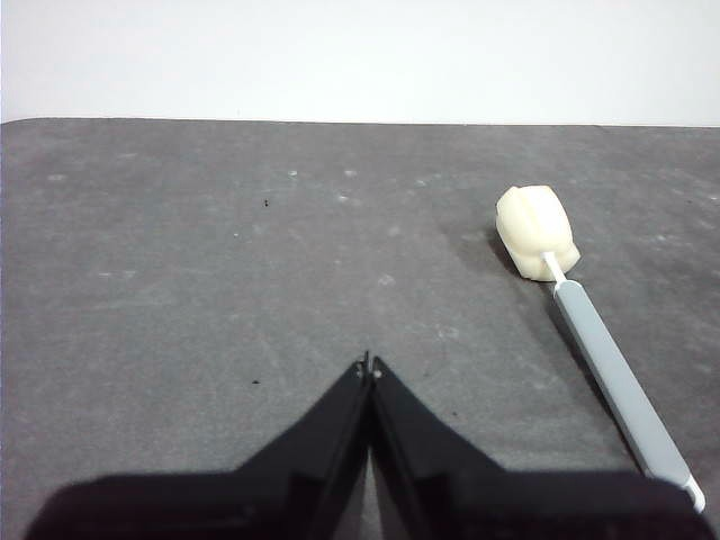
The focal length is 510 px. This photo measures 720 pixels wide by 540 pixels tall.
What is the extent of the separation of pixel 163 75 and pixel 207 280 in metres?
0.42

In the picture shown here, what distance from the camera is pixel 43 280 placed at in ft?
1.19

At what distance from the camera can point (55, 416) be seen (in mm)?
261

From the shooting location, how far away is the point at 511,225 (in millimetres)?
410

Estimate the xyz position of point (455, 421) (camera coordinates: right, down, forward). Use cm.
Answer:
(4.6, 8.1, 27.4)

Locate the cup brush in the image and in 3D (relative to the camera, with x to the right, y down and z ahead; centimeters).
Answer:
[585, 322], at (13.8, 3.3, 32.5)

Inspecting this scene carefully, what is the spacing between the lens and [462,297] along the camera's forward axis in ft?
1.25

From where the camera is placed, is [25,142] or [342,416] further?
[25,142]

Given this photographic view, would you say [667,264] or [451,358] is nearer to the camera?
[451,358]

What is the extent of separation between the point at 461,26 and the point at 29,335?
63.0 centimetres

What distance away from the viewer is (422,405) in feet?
0.34

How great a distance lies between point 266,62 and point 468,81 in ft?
0.94

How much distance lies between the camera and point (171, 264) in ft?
1.28

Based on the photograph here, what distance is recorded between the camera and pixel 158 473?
0.24 m

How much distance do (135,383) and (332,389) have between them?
215 mm

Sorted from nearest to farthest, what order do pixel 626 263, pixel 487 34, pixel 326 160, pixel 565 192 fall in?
pixel 626 263, pixel 565 192, pixel 326 160, pixel 487 34

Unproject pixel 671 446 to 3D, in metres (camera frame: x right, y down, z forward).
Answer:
(0.150, 0.087, 0.254)

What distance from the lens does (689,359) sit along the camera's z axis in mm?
333
